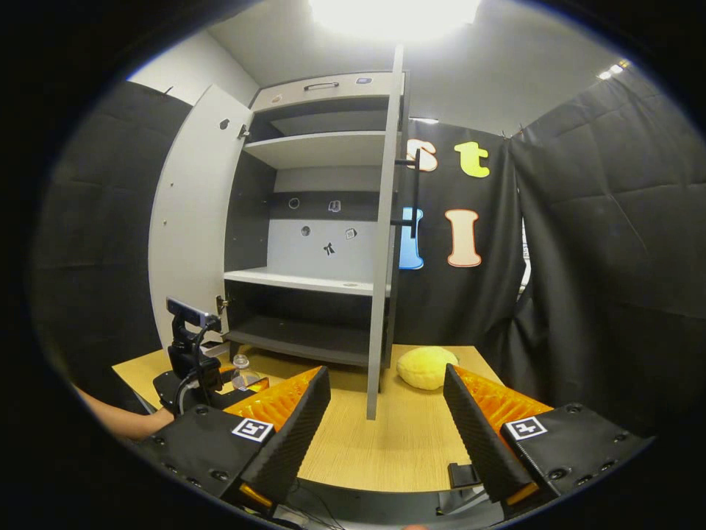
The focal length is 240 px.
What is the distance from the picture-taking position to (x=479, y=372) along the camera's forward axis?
668 millimetres

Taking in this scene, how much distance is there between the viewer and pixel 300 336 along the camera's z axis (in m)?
0.724

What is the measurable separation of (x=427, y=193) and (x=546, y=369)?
997mm

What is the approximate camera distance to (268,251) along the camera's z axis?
0.839 meters

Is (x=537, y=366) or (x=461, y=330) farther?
(x=461, y=330)

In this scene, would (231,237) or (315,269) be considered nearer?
(231,237)

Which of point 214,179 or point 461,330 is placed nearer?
point 214,179

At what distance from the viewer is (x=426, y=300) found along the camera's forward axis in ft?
3.185

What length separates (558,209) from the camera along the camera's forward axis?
62.9 cm

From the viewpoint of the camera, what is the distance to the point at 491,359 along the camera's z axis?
3.069 ft

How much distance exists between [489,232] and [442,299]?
0.424 m

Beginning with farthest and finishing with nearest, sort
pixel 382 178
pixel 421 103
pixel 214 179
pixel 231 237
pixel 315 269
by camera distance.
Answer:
pixel 421 103, pixel 315 269, pixel 231 237, pixel 214 179, pixel 382 178

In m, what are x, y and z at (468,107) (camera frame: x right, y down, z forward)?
(0.661, -1.126, 1.001)

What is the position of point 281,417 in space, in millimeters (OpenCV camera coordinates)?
(-37, 80, 85)

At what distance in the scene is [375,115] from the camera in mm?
599

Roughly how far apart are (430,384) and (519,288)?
0.716 m

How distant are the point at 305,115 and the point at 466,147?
822 mm

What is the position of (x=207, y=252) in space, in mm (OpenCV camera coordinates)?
(-405, -39, 560)

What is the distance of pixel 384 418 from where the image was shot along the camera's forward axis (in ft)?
1.551

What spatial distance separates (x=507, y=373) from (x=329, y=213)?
3.634ft

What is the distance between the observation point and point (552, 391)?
51.4 cm

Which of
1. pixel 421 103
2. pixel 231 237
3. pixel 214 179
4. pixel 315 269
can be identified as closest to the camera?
pixel 214 179

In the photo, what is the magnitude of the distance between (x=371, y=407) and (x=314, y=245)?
0.615 m
